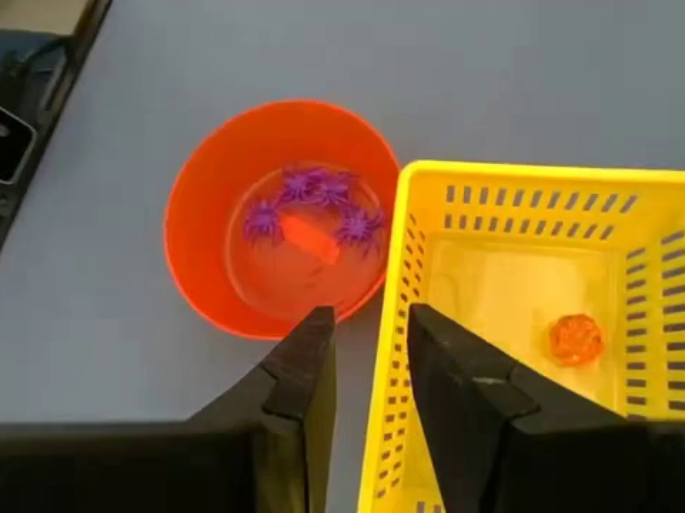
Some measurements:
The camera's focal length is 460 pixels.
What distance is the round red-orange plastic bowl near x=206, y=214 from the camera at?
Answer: 24.4 centimeters
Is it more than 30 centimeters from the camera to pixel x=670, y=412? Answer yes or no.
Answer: no
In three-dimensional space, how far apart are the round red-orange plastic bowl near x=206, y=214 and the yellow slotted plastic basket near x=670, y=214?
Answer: 20.7 centimeters
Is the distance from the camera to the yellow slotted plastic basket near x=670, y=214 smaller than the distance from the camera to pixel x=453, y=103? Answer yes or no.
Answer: yes
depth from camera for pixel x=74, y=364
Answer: 26.2 centimeters
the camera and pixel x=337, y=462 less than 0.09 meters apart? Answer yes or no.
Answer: no
